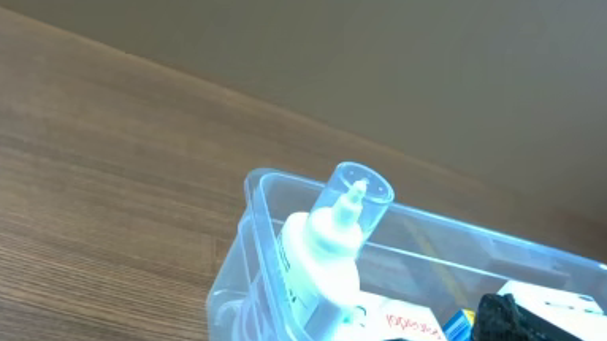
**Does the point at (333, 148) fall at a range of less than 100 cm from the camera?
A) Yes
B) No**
A

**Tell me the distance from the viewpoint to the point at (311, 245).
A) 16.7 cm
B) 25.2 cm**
B

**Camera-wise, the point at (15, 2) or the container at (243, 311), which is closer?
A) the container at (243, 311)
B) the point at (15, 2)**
A

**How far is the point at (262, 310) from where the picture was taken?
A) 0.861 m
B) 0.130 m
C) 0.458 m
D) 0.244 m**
D

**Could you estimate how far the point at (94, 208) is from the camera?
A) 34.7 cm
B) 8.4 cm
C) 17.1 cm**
A

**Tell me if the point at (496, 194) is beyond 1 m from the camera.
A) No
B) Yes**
A

